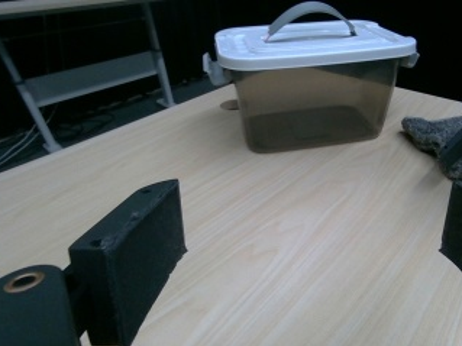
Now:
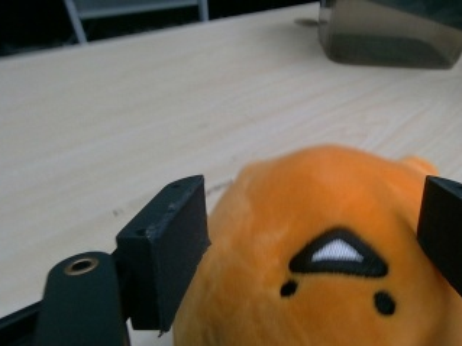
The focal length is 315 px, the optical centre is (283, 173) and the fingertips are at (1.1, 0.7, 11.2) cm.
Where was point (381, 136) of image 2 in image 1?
[293, 249]
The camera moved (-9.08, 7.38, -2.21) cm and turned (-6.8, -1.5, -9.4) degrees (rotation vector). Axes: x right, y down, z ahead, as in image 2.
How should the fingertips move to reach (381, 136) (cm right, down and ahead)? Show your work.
In image 1: (293, 249)
Lens distortion: small
Corrected for the turn = (293, 249) rotated by (6.8, 1.5, 9.4) degrees = (292, 212)
Parallax in x = 292 − 381 = -89 px
Pixels from centre = 292 − 283 = 9 px
Depth = (focal length × move right − pixels from centre × move ahead) / parallax = (315 × (-9.08) − 9 × (-2.21)) / (-89) = (-2860.2 − (-19.89)) / (-89) = -2840.31 / (-89) = 31.9 cm
Right of the camera = (x − centre x) × depth / focal length = (381 − 283) × 31.9 / 315 = 9.9 cm
Down from the camera = (y − centre y) × depth / focal length = (136 − 173) × 31.9 / 315 = -3.7 cm
From the fingertips = (right, down, depth) − fingertips = (9.9, -3.7, 31.9) − (1.1, 0.7, 11.2) = (8.8, -4.4, 20.7) cm
Would the fingertips close on that exact spot? no
